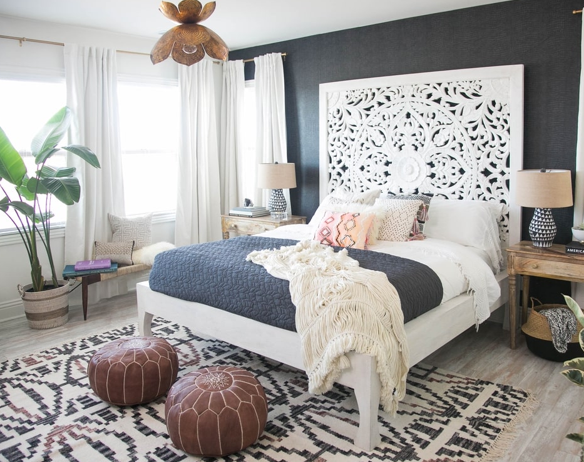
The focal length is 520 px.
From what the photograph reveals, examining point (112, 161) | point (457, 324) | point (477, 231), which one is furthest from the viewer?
point (112, 161)

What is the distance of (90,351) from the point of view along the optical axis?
3.68m

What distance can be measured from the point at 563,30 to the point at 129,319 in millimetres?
3991

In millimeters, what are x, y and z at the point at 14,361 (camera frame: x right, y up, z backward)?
(-1892, -887, -3553)

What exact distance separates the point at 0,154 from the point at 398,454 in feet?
11.2

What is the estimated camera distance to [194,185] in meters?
5.60

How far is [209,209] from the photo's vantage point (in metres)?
5.81

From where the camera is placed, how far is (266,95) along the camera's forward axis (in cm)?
542

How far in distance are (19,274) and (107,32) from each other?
7.69 feet

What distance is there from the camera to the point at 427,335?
9.46ft

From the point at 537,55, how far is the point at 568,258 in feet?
5.06

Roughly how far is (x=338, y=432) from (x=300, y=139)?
3387 mm

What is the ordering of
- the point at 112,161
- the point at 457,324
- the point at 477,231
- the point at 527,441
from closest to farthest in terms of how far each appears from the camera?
the point at 527,441 < the point at 457,324 < the point at 477,231 < the point at 112,161

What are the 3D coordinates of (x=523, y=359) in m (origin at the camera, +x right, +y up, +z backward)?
(1.53, -0.85, -3.42)

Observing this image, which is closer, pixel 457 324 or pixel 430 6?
pixel 457 324

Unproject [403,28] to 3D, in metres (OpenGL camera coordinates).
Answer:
(0.95, 1.73, -4.42)

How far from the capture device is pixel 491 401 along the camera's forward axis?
9.36 feet

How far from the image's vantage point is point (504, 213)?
401 centimetres

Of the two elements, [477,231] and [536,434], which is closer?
[536,434]

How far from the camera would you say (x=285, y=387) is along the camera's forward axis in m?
3.06

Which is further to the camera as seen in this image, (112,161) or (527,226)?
(112,161)

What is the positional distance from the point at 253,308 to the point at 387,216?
1.50 meters

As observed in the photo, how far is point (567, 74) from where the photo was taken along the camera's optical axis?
12.0 ft
